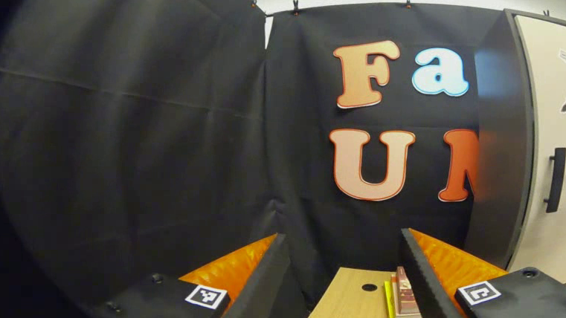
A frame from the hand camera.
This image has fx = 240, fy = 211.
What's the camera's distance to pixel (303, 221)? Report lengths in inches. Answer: approximately 42 inches
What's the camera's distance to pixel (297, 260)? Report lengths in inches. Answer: approximately 44 inches
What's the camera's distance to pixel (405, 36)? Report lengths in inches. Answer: approximately 32 inches
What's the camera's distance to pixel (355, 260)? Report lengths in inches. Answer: approximately 39 inches
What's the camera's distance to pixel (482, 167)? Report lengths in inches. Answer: approximately 22 inches
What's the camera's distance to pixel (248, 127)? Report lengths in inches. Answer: approximately 39 inches
